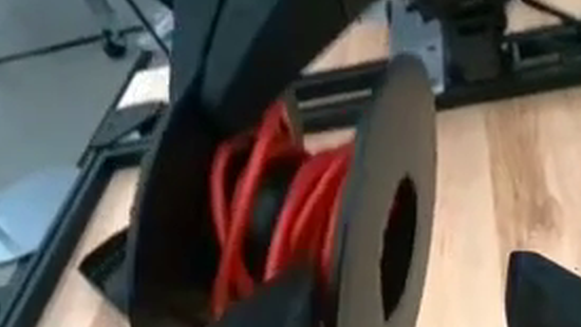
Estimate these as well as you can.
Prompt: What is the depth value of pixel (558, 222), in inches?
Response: I'd estimate 17.6 in.

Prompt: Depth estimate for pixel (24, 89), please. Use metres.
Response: Depth: 2.802 m.

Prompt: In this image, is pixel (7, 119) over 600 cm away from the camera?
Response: no

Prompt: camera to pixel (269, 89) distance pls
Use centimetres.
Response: Roughly 11.8 cm from the viewpoint.

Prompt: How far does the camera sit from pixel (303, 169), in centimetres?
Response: Around 11.4 cm.

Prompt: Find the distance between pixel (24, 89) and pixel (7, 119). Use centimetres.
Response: I get 19.9 cm.

